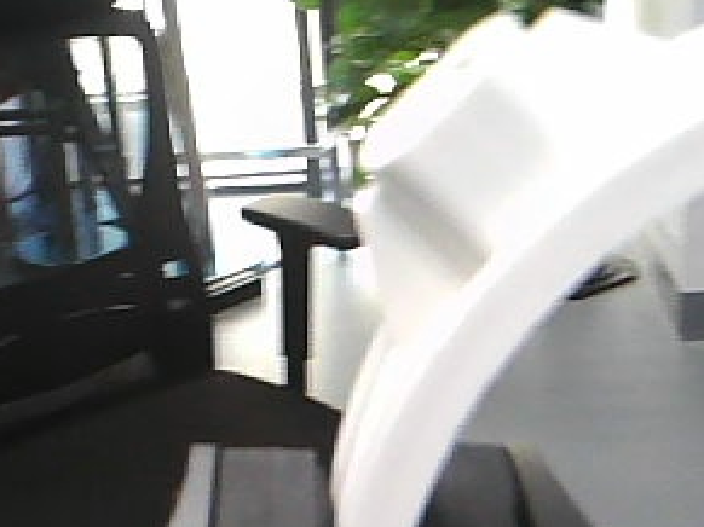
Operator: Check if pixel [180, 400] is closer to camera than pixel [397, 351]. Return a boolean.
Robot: false
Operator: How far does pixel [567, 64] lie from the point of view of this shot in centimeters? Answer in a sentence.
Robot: The depth is 8.8 centimetres.
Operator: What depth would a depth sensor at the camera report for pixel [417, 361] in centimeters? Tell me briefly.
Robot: Close to 8.3 centimetres.
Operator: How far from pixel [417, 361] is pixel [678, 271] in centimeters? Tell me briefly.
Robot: Estimated: 241.1 centimetres.
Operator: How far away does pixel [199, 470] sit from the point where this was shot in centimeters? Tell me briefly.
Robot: About 9.9 centimetres from the camera.
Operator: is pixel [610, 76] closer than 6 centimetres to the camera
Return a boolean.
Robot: false
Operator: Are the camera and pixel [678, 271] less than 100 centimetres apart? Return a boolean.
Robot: false
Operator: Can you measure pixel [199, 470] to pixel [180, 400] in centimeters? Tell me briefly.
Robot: Roughly 151.6 centimetres in a straight line.
